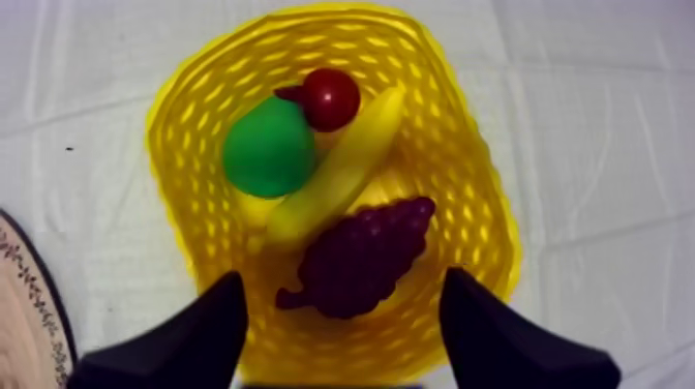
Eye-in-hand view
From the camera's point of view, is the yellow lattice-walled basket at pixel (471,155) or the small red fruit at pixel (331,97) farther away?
The small red fruit.
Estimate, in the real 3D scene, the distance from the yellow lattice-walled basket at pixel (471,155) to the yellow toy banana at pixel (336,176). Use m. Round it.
0.10 m.
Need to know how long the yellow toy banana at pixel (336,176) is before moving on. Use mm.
134 mm.
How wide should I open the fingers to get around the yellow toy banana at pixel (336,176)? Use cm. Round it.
4 cm.
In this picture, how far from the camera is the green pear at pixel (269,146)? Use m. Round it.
0.26 m.
